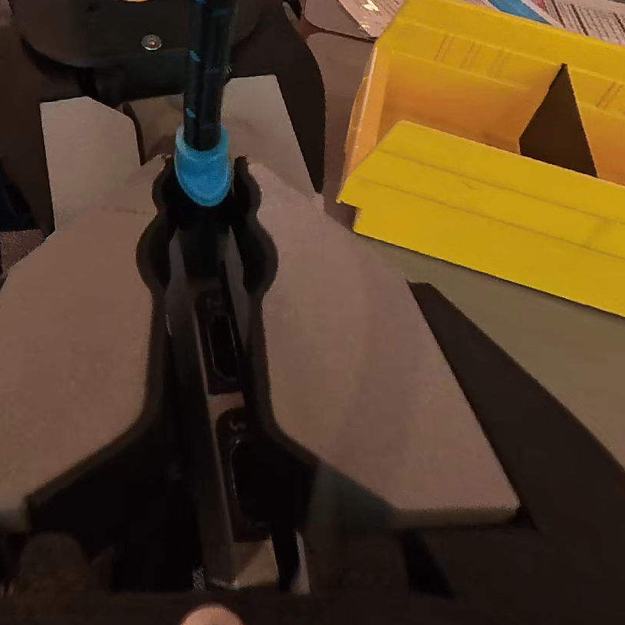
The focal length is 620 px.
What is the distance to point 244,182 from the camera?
120 mm

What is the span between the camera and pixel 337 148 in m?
0.502

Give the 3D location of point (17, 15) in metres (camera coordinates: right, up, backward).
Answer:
(-0.086, 0.086, -0.157)

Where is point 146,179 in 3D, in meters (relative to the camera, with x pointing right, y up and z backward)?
(-0.033, 0.026, -0.115)

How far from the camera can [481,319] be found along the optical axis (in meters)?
0.425

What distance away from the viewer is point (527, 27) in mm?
502

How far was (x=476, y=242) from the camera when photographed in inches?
16.76

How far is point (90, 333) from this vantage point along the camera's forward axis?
0.082 metres

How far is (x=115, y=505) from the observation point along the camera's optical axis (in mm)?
72

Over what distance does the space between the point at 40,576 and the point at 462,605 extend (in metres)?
0.039

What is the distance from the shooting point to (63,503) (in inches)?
2.56

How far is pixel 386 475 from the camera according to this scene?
0.073m

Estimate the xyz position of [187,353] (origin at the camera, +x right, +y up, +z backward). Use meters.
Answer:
(-0.027, -0.008, -0.131)
